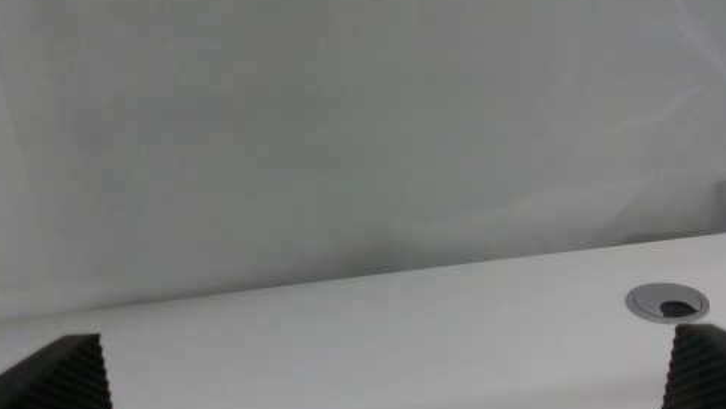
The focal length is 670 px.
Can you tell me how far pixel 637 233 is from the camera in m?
0.651

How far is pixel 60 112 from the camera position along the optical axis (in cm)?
54.1

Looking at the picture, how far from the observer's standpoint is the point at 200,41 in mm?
533

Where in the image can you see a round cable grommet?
(665, 302)

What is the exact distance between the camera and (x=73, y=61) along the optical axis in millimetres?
527

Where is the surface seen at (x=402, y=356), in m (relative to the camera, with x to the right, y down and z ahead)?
(0.029, 0.110, 0.490)

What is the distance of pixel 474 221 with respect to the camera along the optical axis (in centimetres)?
62.2

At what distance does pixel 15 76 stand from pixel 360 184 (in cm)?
29.0

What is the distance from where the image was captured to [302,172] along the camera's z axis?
58.3 centimetres

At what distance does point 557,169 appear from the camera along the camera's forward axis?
0.615 meters

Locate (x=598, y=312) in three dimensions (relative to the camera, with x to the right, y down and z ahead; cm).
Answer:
(18.0, 8.3, 52.0)

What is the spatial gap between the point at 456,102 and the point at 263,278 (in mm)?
234

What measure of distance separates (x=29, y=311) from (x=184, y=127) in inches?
8.85

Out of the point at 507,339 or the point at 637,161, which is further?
the point at 637,161

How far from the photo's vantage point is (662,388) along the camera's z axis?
1.399 feet

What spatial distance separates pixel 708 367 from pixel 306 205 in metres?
0.500

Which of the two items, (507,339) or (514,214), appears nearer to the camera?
(507,339)
